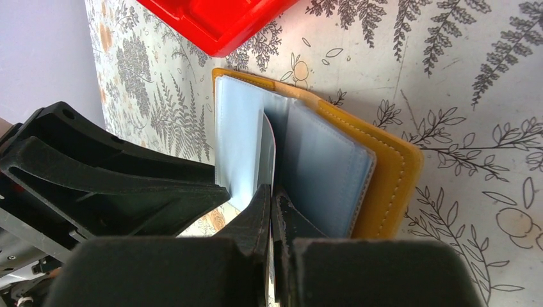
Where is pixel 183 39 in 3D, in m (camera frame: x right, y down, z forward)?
(-0.077, -0.100, 0.235)

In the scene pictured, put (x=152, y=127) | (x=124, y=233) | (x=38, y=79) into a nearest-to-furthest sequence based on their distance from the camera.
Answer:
(x=124, y=233) < (x=152, y=127) < (x=38, y=79)

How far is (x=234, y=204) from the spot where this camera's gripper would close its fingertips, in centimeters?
6.2

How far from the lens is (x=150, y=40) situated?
0.293m

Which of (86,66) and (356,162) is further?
(86,66)

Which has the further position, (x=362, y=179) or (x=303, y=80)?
(x=303, y=80)

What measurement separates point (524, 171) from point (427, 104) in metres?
0.035

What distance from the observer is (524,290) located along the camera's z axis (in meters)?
0.089

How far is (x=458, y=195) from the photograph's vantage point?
98 millimetres

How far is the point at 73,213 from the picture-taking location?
154 millimetres

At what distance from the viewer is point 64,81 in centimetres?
57.4

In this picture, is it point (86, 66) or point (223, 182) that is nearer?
point (223, 182)

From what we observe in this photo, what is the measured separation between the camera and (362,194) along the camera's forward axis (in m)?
0.107

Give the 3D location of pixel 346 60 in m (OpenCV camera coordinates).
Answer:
(0.031, -0.042, 0.121)

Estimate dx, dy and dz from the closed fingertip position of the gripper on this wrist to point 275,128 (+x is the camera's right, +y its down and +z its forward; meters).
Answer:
(0.001, -0.034, 0.002)

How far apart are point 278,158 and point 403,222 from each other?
0.068 metres

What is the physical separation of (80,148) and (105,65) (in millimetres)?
390

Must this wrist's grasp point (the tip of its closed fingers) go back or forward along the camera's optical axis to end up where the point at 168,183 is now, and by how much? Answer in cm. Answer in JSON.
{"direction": "forward", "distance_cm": 3.2}

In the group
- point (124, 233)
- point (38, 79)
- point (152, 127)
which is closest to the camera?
point (124, 233)

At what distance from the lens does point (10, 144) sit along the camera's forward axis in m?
0.142

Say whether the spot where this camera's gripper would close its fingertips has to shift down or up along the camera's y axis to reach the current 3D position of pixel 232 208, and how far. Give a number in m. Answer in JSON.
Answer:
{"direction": "down", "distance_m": 0.025}

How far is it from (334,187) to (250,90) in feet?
0.259

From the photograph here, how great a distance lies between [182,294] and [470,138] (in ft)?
0.326

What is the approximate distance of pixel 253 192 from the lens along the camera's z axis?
0.586 feet

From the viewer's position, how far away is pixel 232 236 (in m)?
0.080

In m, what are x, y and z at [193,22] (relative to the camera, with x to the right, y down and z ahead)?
(-0.037, -0.061, 0.126)
